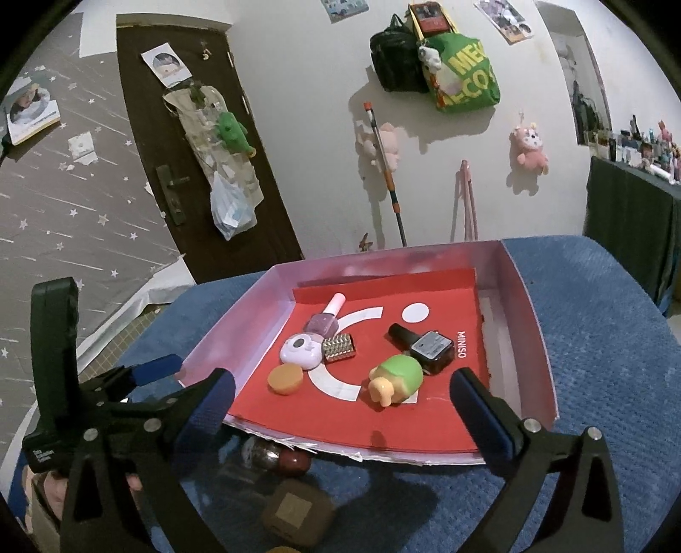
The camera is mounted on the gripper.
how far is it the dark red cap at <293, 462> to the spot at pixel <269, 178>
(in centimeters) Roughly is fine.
Around 152 cm, point to point.

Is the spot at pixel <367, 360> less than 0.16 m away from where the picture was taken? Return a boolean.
False

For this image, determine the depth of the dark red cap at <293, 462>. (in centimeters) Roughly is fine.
It's roughly 17 cm from the lens.

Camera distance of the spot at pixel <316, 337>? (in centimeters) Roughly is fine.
28 cm.

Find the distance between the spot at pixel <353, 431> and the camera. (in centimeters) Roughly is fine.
20 cm from the camera.

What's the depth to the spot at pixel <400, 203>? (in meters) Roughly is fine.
1.31 m, roughly.

